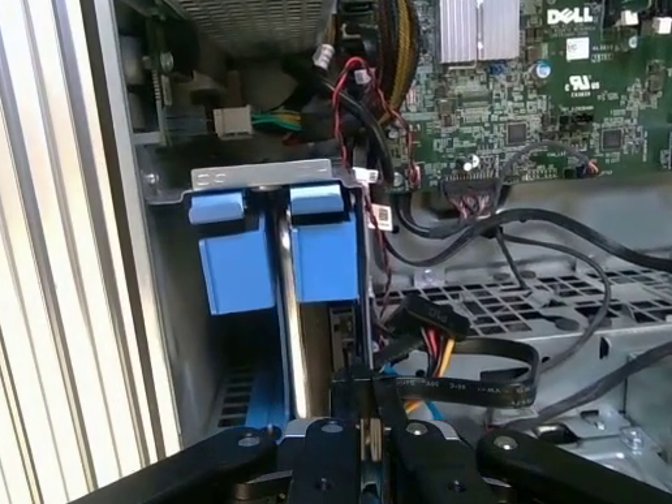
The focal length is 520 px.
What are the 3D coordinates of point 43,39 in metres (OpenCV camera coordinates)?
(-0.169, -0.123, 0.287)

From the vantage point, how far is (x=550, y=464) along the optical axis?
3.74 inches

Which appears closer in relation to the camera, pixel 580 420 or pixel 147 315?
pixel 147 315

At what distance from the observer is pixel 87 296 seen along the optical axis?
1.065ft

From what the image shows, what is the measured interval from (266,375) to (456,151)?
0.544 feet

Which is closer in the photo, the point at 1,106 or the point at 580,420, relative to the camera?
the point at 580,420

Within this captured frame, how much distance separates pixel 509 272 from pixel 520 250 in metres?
0.016

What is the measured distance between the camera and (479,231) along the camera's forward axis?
0.950 ft

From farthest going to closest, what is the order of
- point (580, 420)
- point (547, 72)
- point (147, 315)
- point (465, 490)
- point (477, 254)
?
point (477, 254) > point (547, 72) > point (580, 420) > point (147, 315) > point (465, 490)

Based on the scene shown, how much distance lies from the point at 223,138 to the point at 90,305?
18.4 centimetres

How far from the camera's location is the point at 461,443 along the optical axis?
105 mm

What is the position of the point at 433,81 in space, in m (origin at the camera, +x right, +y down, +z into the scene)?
(0.055, -0.097, 0.291)

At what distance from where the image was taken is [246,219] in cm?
17.0

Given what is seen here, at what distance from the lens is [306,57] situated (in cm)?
27.7

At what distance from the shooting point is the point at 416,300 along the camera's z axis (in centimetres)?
17.5

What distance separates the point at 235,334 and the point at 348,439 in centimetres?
20.0

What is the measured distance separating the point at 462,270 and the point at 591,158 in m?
0.102

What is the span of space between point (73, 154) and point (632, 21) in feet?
1.065

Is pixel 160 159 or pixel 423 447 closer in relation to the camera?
pixel 423 447

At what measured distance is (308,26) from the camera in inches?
8.23

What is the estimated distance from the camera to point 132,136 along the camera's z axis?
147 mm

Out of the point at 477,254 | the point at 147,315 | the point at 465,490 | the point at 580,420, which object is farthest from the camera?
the point at 477,254

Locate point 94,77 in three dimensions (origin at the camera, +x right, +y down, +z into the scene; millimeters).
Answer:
(-68, -49, 140)
